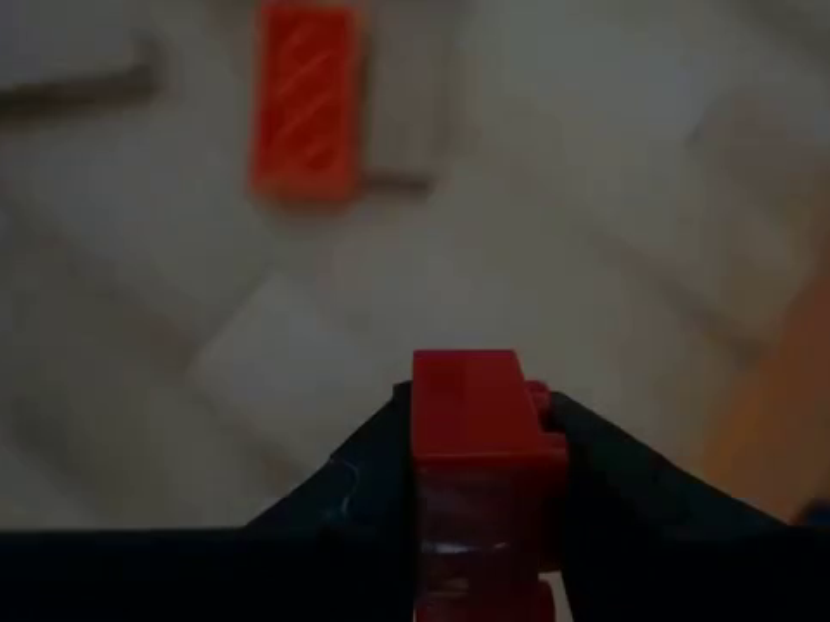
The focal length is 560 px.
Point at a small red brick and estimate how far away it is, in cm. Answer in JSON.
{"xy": [478, 434], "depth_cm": 7.9}
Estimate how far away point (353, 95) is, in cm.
18.5
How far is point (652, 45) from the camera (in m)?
0.22
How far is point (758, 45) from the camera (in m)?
0.23
